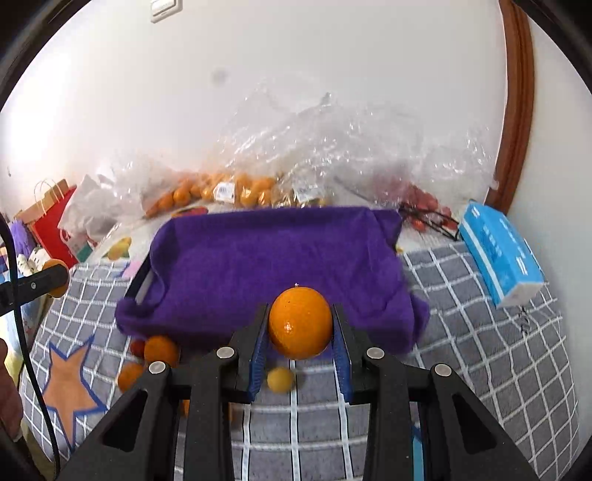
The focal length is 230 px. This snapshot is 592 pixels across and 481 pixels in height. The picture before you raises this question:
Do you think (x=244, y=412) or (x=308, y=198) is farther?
(x=308, y=198)

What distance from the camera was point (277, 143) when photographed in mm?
395

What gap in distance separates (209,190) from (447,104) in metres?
0.554

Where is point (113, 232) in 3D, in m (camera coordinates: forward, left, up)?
(0.404, 0.442, 0.047)

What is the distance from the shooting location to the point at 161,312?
0.801 ft

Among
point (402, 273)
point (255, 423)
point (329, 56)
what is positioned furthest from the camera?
point (329, 56)

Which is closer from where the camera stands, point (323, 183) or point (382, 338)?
point (382, 338)

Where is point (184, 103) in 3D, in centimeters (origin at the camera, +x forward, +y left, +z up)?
(38.9, 26.5, 33.8)

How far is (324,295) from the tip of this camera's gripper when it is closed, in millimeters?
132

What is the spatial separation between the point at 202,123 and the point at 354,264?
1.461 feet

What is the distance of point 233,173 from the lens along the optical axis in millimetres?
419

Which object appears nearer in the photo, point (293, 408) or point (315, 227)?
point (293, 408)

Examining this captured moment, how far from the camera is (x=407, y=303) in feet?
0.669

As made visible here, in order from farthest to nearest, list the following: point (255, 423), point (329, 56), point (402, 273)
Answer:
point (329, 56) > point (402, 273) > point (255, 423)

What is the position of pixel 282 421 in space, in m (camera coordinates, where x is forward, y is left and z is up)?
(0.159, 0.016, -0.149)

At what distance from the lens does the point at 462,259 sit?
0.268 m

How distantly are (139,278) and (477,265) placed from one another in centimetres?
48.3

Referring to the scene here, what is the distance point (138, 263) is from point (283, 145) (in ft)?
1.108

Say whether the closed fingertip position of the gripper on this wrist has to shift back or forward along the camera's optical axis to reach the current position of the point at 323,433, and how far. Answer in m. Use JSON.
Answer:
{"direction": "forward", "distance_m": 0.019}

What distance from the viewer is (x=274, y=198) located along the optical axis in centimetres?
40.0

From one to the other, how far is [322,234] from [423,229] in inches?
6.89

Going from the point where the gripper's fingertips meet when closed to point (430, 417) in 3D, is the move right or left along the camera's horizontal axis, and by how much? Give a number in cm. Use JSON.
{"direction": "right", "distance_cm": 4.0}

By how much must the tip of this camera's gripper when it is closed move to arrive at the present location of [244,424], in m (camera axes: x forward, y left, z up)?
(0.028, 0.051, -0.118)

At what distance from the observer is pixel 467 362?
170 millimetres

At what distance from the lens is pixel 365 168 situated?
32.4 cm

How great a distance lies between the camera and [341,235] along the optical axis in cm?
32.8

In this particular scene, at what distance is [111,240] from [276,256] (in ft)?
1.278
